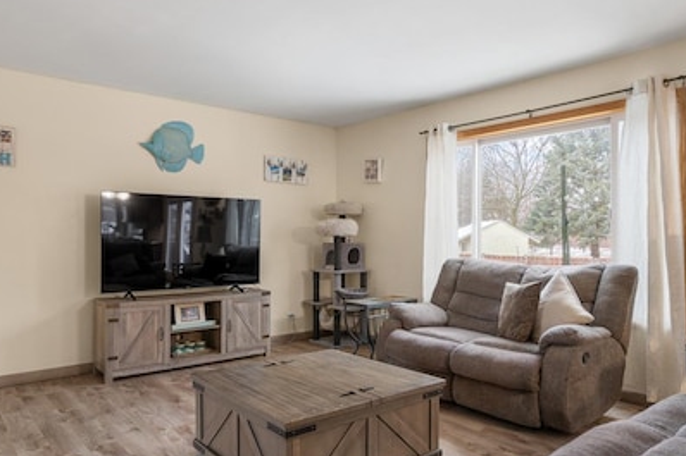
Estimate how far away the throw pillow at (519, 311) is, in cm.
341.2
